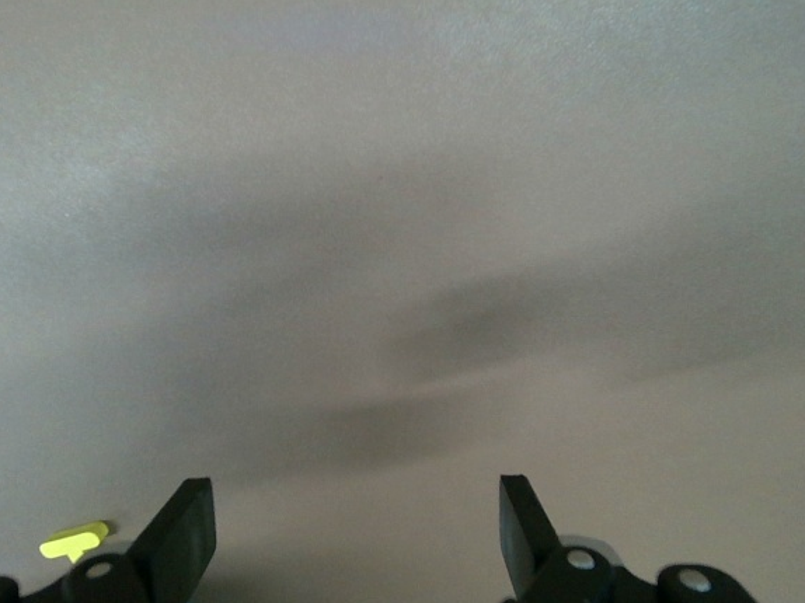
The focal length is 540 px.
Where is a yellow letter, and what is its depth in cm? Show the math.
Position in the image: (75, 541)
Opposite edges: (49, 558), (104, 522)
Size in pixels = sqrt((104 - 49)^2 + (558 - 522)^2) = 66 px
Actual size: about 3.1 cm
Depth = focal length * actual size / size in pixels = 540 * 3.1 / 66 = 25.4 cm
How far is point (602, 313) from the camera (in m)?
0.212
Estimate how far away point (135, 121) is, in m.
0.198
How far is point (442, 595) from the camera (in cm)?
26.2
